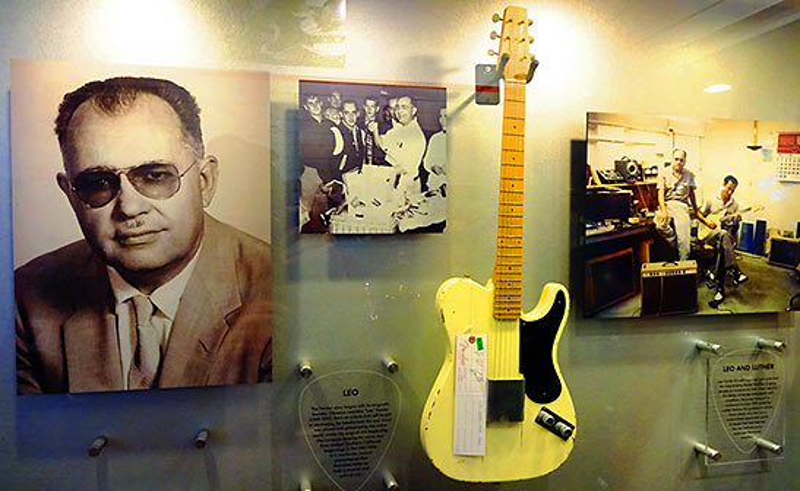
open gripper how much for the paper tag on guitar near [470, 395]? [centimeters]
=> 6.2
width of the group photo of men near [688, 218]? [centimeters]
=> 50.4
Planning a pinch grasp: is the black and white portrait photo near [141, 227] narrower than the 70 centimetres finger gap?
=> yes
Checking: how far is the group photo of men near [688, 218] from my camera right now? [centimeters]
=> 135.9
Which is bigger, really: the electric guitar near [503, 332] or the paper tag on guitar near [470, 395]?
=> electric guitar
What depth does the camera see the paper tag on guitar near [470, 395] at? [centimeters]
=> 119.0
